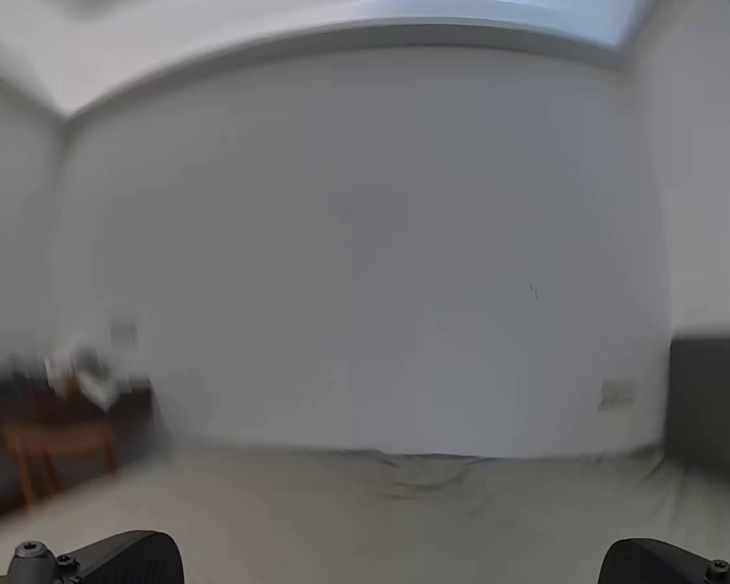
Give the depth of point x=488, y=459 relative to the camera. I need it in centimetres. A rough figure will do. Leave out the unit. 122
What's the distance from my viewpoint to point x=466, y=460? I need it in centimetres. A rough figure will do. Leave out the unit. 123
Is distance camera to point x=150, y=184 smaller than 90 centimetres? No.
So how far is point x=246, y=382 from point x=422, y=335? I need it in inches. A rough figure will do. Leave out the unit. 29
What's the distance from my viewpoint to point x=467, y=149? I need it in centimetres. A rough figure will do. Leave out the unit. 145
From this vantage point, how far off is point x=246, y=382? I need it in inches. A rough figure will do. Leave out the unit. 56
